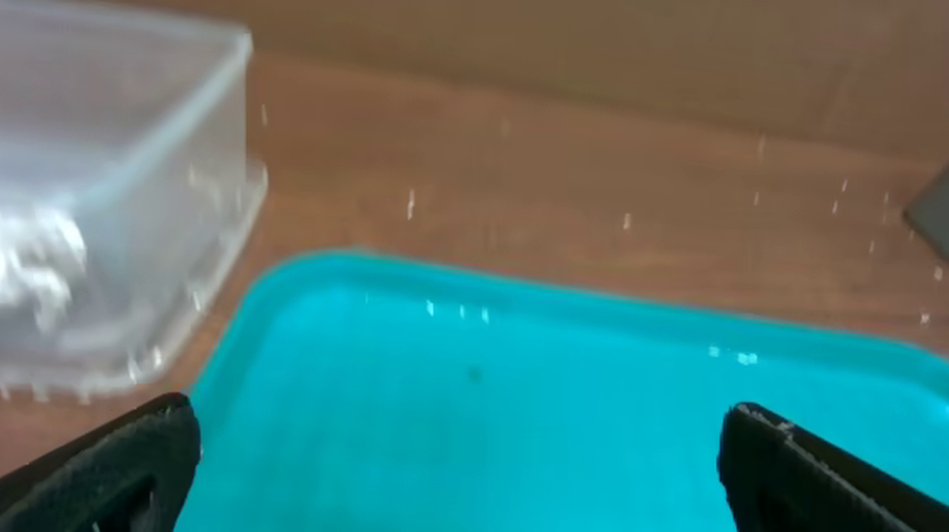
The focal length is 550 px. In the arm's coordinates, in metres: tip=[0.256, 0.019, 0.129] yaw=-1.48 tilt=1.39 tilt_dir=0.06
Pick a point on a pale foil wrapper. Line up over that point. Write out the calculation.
Pale foil wrapper: pixel (0, 251)
Spot straight below the gripper: below the picture
Error right in the picture ~ -0.186 m
Error up in the picture ~ 0.123 m
Picture right, in the arm's axes = (cos(yaw), sin(yaw)) = (cos(-1.48), sin(-1.48)) = (0.091, -0.996)
Picture up, in the arm's axes = (-sin(yaw), cos(yaw)) = (0.996, 0.091)
Move = error right * picture right + error up * picture up = -0.186 * (0.091, -0.996) + 0.123 * (0.996, 0.091) = (0.106, 0.196) m
Target = tip + move = (0.256, 0.019) + (0.106, 0.196) = (0.362, 0.215) m
Distance to move = sqrt(0.106**2 + 0.196**2) = 0.223 m
Lined up before the move (within 0.02 m)? 0.223 >= 0.02, so no
